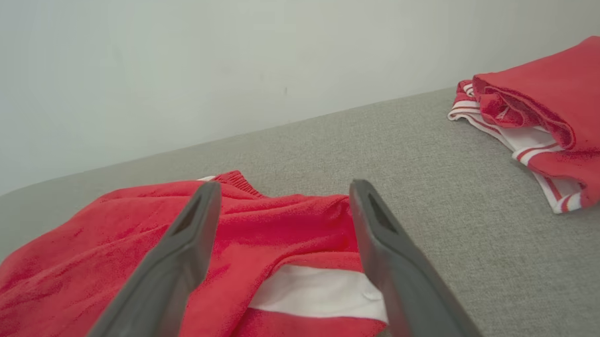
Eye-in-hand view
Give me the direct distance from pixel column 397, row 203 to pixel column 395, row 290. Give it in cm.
The straight-line distance between pixel column 397, row 203 and pixel column 395, row 290 is 17.0 cm.
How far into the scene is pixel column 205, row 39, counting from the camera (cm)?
Pixel column 205, row 39 lies at roughly 54.7 cm from the camera.
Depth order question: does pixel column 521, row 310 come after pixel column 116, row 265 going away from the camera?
No
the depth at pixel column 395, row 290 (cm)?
The camera is separated from pixel column 395, row 290 by 7.1 cm.
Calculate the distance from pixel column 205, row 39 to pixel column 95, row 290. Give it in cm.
Measured point to point, pixel column 205, row 39 and pixel column 95, row 290 are 45.8 cm apart.
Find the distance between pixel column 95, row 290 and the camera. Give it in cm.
From the viewpoint of this photo, pixel column 95, row 290 is 19.4 cm away.
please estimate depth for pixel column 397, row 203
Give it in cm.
The photo places pixel column 397, row 203 at a depth of 23.3 cm.
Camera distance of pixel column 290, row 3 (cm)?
Along the camera's viewing axis, pixel column 290, row 3 is 50.9 cm out.
